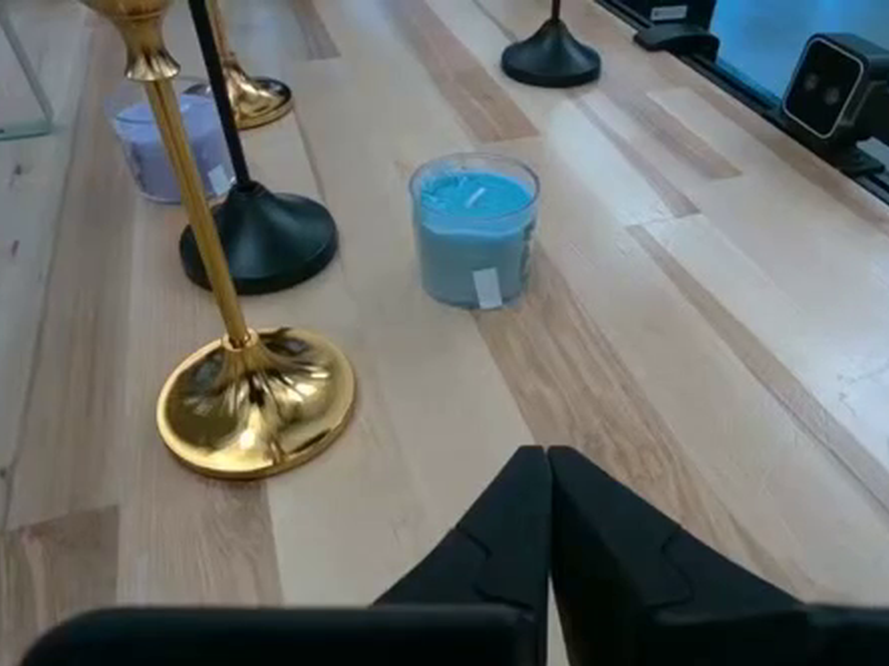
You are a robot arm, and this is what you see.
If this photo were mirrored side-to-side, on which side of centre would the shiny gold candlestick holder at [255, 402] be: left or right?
Right
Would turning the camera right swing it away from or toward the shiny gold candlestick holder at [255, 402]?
Away from
